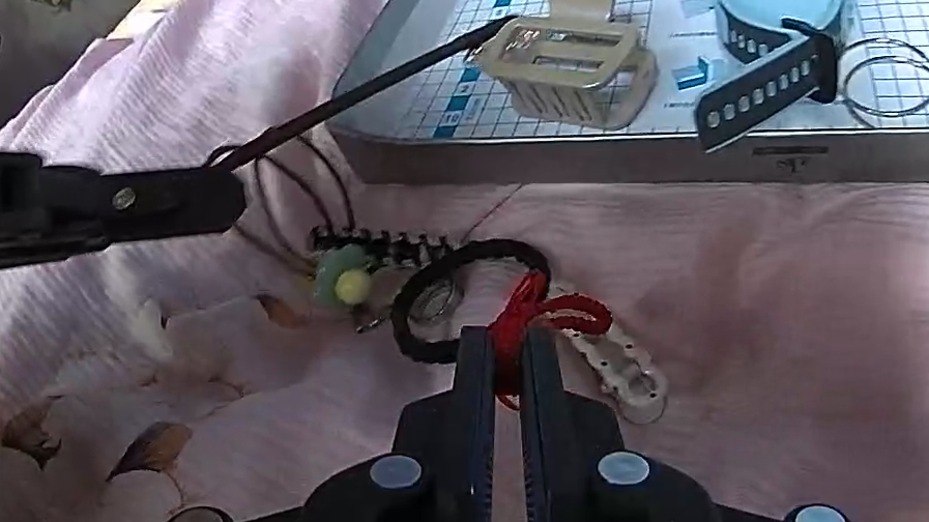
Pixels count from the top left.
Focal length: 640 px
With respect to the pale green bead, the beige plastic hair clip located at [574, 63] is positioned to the right in the frame.
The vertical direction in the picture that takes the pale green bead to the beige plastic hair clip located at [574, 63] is up.
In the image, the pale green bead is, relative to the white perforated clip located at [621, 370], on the left.
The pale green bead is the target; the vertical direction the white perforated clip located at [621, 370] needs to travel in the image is up.
